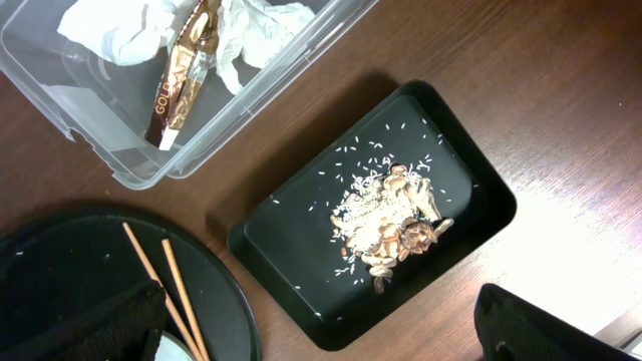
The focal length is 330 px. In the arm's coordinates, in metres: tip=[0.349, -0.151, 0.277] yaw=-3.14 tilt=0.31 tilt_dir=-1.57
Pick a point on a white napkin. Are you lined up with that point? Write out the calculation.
White napkin: pixel (123, 28)
Where the gripper would land: (319, 180)
Gap right in the picture ≈ -0.194 m
Gap up in the picture ≈ 0.155 m
Picture right, in the arm's axes = (cos(yaw), sin(yaw)) = (cos(-3.14), sin(-3.14)) = (-1.000, -0.002)
Picture up, in the arm's axes = (-sin(yaw), cos(yaw)) = (0.002, -1.000)
Move = gap right × picture right + gap up × picture up = -0.194 × (-1.000, -0.002) + 0.155 × (0.002, -1.000) = (0.194, -0.155) m
Target = tip + move = (0.349, -0.151) + (0.194, -0.155) = (0.543, -0.306) m
Length of the move = √(0.194² + (-0.155)²) = 0.248 m
Lined up (within 0.02 m)? 0.248 ≥ 0.02, so no
